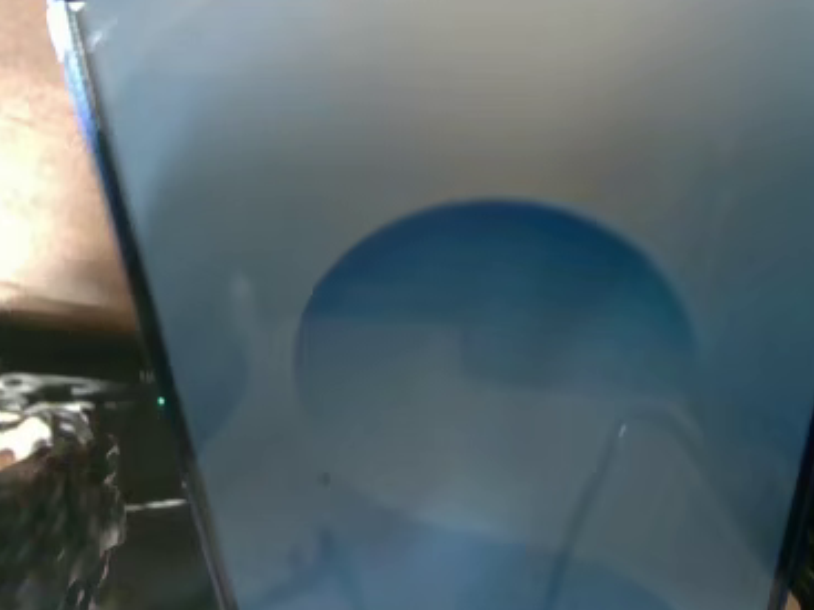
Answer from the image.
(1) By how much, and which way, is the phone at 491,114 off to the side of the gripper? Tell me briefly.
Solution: About 0.004 meters to the right, I think.
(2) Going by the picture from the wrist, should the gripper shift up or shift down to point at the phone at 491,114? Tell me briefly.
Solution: Move the hand up.
